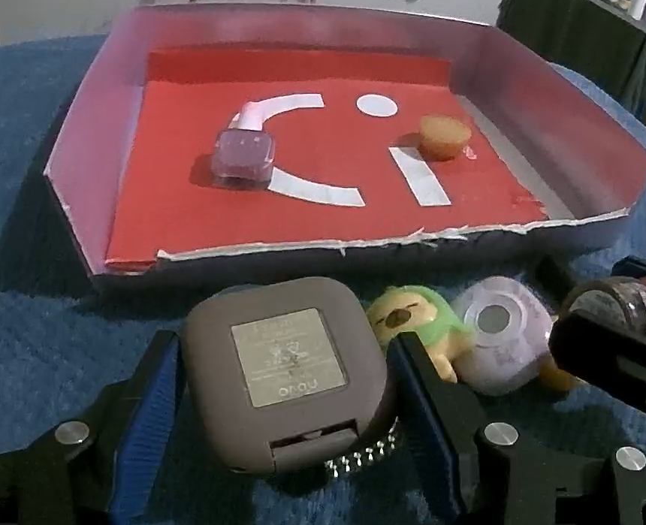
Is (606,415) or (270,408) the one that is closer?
(270,408)

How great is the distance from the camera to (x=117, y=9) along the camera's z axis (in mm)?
1221

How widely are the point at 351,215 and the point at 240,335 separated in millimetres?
153

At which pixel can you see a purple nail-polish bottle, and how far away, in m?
(242, 153), 0.250 m

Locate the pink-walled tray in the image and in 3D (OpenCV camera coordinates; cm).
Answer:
(92, 119), at (-11.1, -6.8, 19.7)

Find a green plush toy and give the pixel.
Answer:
[420, 319]

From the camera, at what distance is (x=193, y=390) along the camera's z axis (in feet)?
0.341

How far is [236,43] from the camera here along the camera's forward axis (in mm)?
329

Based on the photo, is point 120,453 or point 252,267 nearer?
point 120,453

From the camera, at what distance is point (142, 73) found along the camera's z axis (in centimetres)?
31.7

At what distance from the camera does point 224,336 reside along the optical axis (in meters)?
0.110

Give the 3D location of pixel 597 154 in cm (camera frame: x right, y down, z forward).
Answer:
(19.3, -7.0, 27.6)

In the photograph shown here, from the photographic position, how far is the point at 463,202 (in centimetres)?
27.6

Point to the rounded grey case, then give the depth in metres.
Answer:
(288, 372), 0.106 metres

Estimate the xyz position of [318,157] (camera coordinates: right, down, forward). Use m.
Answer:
(-0.003, -0.067, 0.291)

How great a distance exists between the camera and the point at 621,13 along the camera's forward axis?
3.502ft

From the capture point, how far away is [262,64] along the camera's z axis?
34.0cm

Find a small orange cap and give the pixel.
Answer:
[441, 135]

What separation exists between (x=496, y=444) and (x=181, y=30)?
0.344m

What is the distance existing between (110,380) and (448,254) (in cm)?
15.7

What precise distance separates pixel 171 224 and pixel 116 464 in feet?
0.557

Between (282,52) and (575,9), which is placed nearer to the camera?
(282,52)
